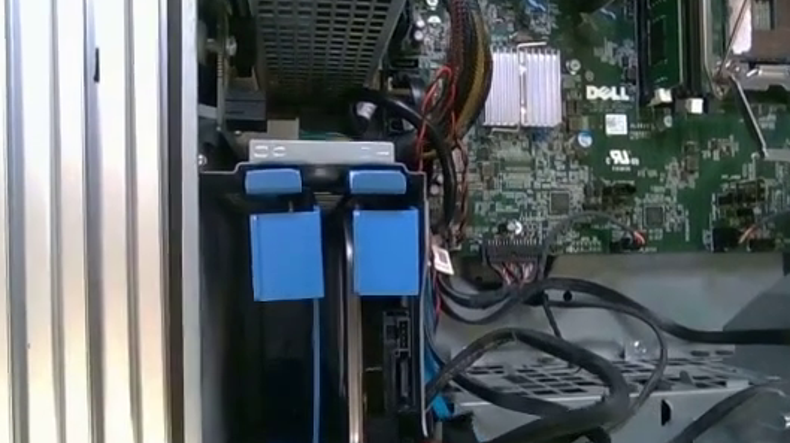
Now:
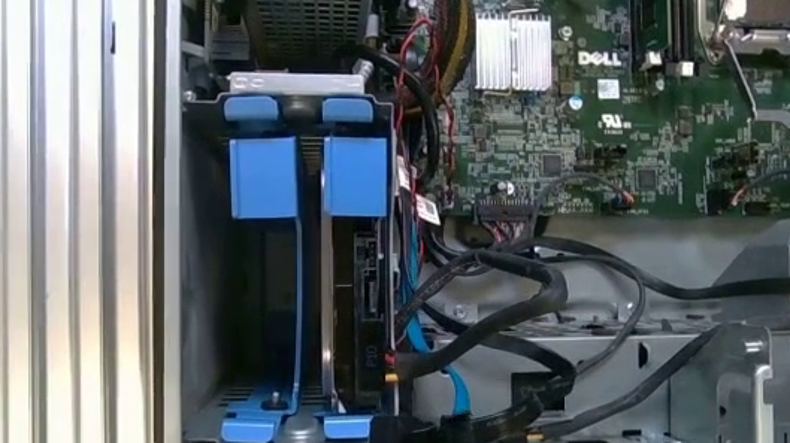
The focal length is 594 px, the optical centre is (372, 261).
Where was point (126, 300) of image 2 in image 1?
[115, 349]
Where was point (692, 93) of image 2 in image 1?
[698, 128]
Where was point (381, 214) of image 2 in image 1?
[414, 292]
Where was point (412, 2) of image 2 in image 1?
[418, 34]
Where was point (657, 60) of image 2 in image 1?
[667, 97]
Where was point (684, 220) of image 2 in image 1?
[690, 255]
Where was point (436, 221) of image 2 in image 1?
[449, 270]
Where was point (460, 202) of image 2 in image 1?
[468, 242]
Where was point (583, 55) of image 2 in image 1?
[591, 90]
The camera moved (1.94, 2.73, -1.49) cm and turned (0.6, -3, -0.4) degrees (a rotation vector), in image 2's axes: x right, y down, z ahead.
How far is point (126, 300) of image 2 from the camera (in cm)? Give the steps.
Same point in image 1: (115, 349)
Lens distortion: small
Without the rotation = (115, 349) rotated by (-0.6, 3, 0.4) degrees = (150, 352)
Disparity in y = 352 - 300 = 52 px
Pixels from centre = 352 - 261 = 91 px
Depth = (focal length * move down - pixels from centre * move ahead) / disparity = (594 * 2.73 - 91 * (-1.49)) / 52 = (1621.62 - (-135.59)) / 52 = 1757.21 / 52 = 33.8 cm
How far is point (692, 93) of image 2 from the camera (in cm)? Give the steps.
Same point in image 1: (698, 128)
Lens distortion: small
Without the rotation = (698, 128) rotated by (-0.6, 3, 0.4) degrees = (740, 133)
Disparity in x = 740 - 692 = 48 px
Pixels from centre = 740 - 372 = 368 px
Depth = (focal length * move right - pixels from centre * move ahead) / disparity = (594 * 1.94 - 368 * (-1.49)) / 48 = (1152.36 - (-548.32)) / 48 = 1700.68 / 48 = 35.4 cm
